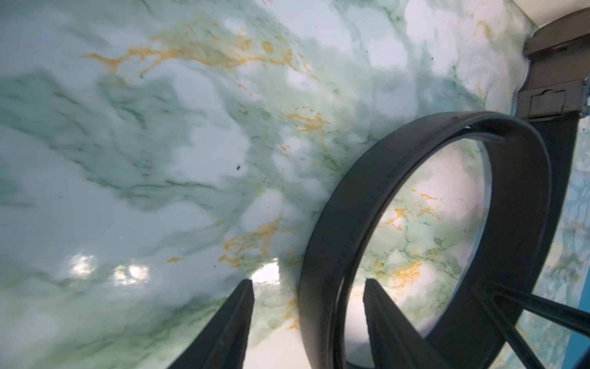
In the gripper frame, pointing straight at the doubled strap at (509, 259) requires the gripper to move down.
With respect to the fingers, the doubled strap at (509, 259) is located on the right.
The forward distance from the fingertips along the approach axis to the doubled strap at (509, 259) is 0.068 metres.
